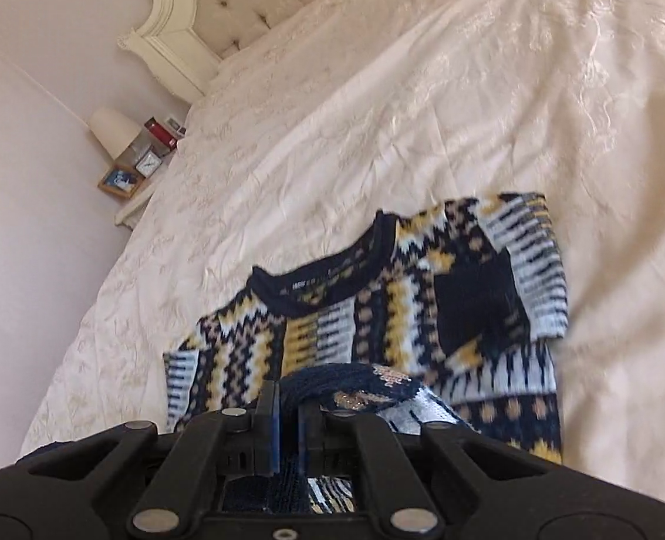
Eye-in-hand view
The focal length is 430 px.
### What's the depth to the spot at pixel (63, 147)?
159.7 cm

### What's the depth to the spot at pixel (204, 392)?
45.5 cm

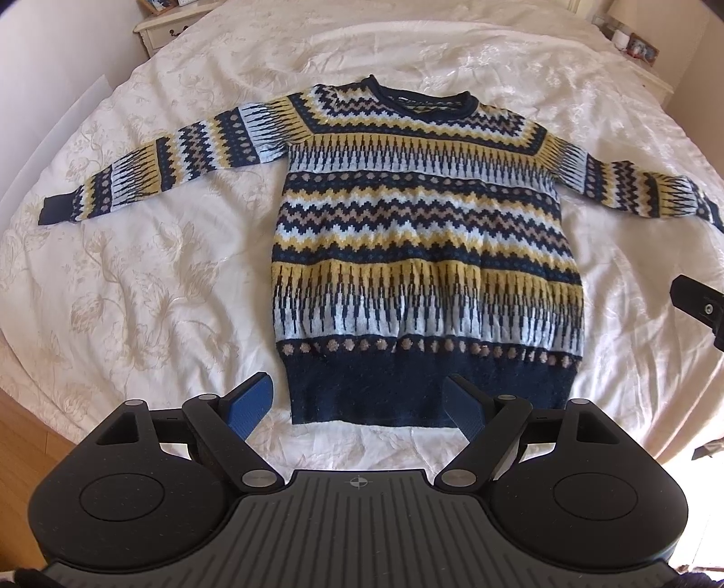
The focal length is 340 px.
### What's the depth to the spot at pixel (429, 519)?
5.0 cm

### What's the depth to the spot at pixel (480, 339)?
32.1 cm

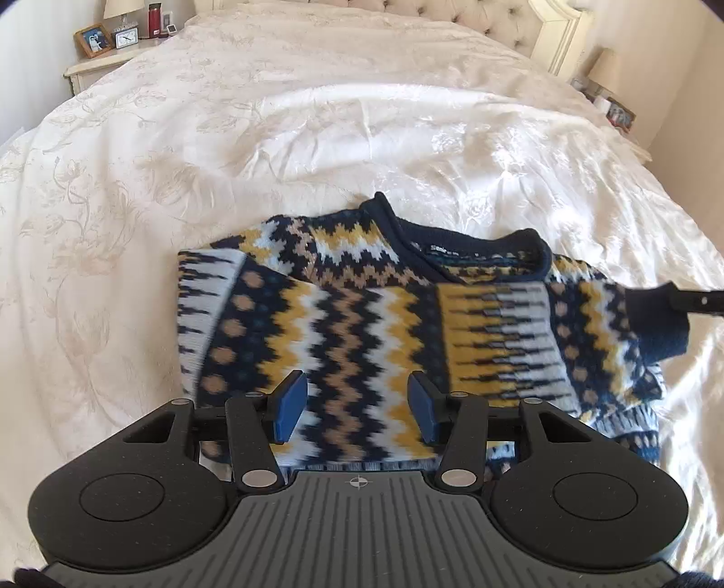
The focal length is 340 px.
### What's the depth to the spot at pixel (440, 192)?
32.4 cm

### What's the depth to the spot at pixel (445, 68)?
72.4 cm

